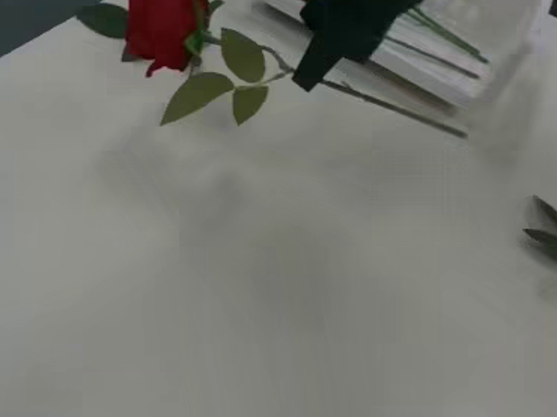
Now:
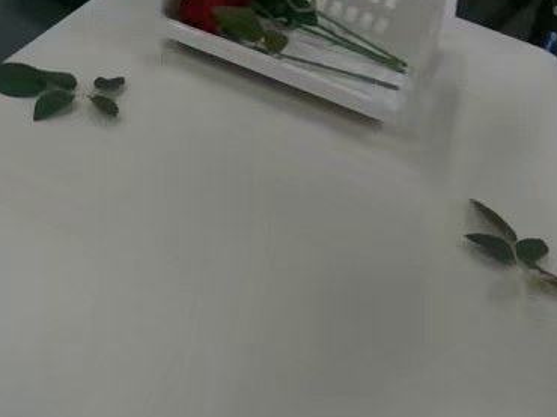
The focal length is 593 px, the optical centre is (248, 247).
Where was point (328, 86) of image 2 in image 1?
[409, 66]
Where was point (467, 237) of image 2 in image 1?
[526, 231]
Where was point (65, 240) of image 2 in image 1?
[139, 176]
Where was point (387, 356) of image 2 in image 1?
[429, 331]
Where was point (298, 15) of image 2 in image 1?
out of view
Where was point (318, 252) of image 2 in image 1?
[376, 223]
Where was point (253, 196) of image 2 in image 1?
[321, 162]
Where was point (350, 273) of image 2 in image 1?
[404, 248]
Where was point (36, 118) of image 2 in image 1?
[125, 59]
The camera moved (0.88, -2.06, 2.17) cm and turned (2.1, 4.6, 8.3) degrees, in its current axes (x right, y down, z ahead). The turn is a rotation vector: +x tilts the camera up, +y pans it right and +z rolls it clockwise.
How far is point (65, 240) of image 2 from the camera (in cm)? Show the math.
In image 1: (139, 176)
Lens distortion: small
Corrected for the turn = (139, 176) rotated by (-2.1, -4.6, -8.3) degrees = (82, 217)
Shift in y = 217 − 240 = -23 px
Pixels from centre = 217 − 247 = -30 px
Depth = (focal length × move down − pixels from centre × move ahead) ÷ shift = (593 × (-2.06) − (-30) × 2.17) ÷ (-23) = (-1221.58 − (-65.1)) ÷ (-23) = -1156.48 ÷ (-23) = 50.3 cm
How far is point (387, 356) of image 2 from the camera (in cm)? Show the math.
In image 1: (429, 331)
Lens distortion: small
Corrected for the turn = (429, 331) rotated by (-2.1, -4.6, -8.3) degrees = (391, 328)
Shift in y = 328 − 356 = -28 px
Pixels from centre = 328 − 247 = 81 px
Depth = (focal length × move down − pixels from centre × move ahead) ÷ shift = (593 × (-2.06) − 81 × 2.17) ÷ (-28) = (-1221.58 − 175.77) ÷ (-28) = -1397.35 ÷ (-28) = 49.9 cm
